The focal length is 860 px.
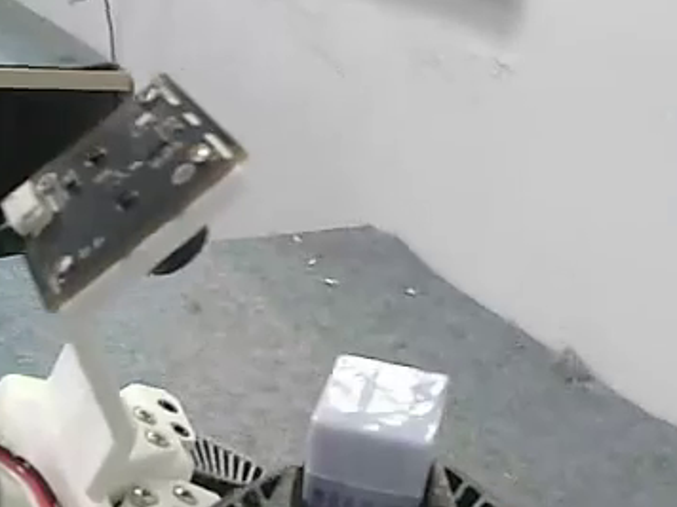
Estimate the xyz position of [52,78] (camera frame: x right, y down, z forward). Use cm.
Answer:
(-39.4, -24.0, 125.3)

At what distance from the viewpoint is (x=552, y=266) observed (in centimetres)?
63.1

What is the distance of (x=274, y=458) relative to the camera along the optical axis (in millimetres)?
440

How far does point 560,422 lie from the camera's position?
1.685 feet

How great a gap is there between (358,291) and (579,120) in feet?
0.668

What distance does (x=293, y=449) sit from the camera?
1.475 ft

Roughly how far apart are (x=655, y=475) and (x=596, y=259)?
17.7 cm

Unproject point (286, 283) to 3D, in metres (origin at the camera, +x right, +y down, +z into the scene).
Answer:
(-0.038, 0.023, 0.638)

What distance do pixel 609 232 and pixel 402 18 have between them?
0.288 meters

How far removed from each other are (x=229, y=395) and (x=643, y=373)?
0.286m

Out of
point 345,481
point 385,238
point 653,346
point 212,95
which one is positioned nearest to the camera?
point 345,481

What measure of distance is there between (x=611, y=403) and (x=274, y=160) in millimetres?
518

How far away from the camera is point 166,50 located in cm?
113.8

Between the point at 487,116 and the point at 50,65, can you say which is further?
the point at 50,65

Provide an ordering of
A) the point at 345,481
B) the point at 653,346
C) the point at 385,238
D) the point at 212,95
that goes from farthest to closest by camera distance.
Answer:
1. the point at 212,95
2. the point at 385,238
3. the point at 653,346
4. the point at 345,481

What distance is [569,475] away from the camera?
0.464m

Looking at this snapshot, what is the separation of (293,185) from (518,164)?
12.99 inches

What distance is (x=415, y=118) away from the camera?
75.4 centimetres

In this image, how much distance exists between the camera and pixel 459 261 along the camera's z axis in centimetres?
72.1

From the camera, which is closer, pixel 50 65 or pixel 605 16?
pixel 605 16

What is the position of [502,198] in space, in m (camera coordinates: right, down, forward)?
(0.129, -0.044, 0.671)

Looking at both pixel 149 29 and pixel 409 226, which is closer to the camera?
pixel 409 226

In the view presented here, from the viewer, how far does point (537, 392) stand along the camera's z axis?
546 millimetres
